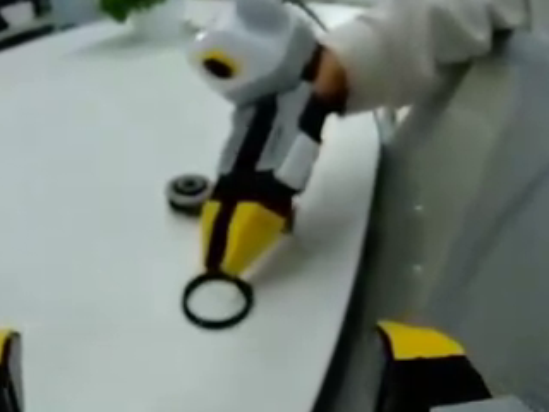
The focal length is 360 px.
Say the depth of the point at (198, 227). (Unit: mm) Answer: 293mm
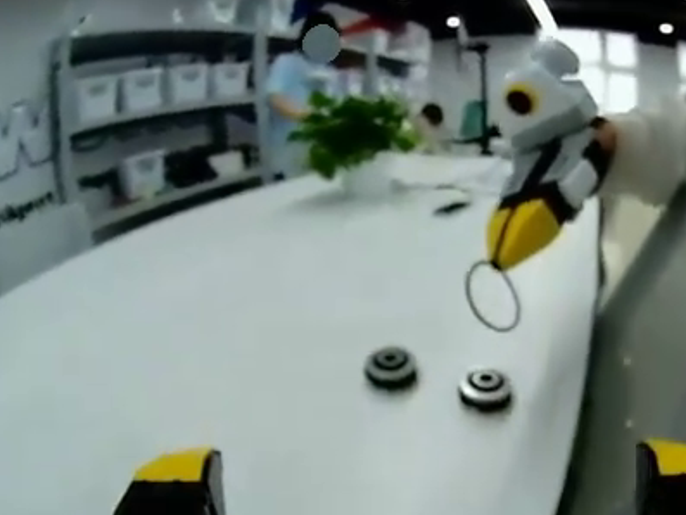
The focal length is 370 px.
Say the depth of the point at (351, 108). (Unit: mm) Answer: 900mm
